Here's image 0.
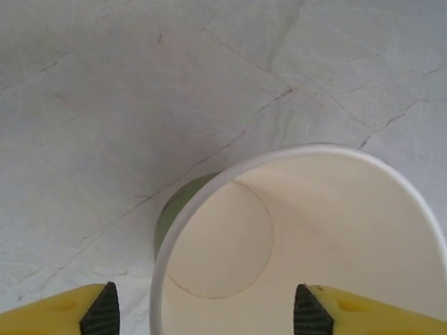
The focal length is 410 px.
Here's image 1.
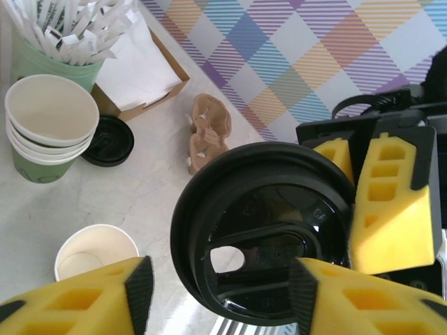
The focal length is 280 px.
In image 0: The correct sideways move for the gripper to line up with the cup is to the right.
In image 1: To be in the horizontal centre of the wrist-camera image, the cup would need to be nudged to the right.
